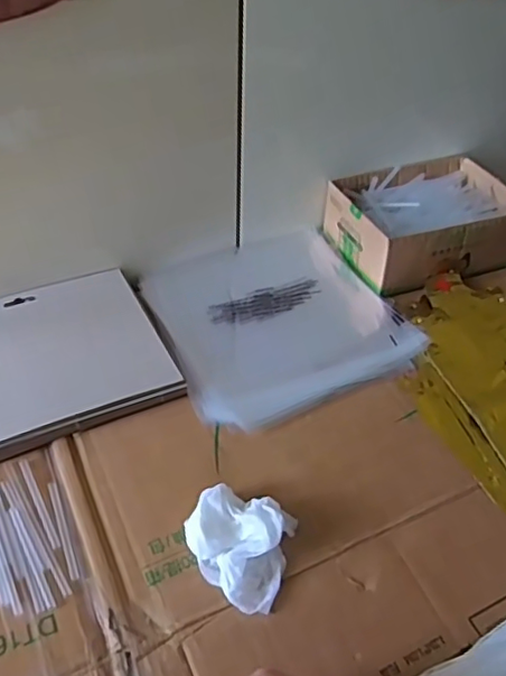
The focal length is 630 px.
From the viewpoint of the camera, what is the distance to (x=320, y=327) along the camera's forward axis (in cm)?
60.4

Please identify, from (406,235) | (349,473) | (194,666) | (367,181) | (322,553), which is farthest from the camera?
(367,181)

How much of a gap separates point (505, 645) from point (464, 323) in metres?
0.310

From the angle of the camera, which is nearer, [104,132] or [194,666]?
[194,666]

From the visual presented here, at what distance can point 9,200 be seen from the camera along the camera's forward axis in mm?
696

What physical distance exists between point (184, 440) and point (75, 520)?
10.0 cm

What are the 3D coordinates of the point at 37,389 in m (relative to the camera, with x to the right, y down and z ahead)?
(-0.173, 0.042, 0.526)

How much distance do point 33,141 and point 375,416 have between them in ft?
1.528

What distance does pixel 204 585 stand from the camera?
420 millimetres

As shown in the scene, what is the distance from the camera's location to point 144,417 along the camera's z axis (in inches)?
20.56

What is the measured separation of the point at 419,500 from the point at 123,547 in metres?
0.219

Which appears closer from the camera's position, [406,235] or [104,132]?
[406,235]

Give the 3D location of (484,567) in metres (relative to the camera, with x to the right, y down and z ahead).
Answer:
(0.165, 0.163, 0.440)

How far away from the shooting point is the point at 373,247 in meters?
0.628

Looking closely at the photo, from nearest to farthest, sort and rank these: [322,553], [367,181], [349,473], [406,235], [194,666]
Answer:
[194,666], [322,553], [349,473], [406,235], [367,181]

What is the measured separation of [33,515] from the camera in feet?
1.500

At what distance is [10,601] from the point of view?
410 mm

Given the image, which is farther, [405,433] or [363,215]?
[363,215]

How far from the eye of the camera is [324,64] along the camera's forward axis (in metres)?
0.804

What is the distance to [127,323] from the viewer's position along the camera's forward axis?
0.574 m

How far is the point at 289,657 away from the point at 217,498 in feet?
0.360

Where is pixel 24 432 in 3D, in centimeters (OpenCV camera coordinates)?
(-17.7, 7.3, 50.5)

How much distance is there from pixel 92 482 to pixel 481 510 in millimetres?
294
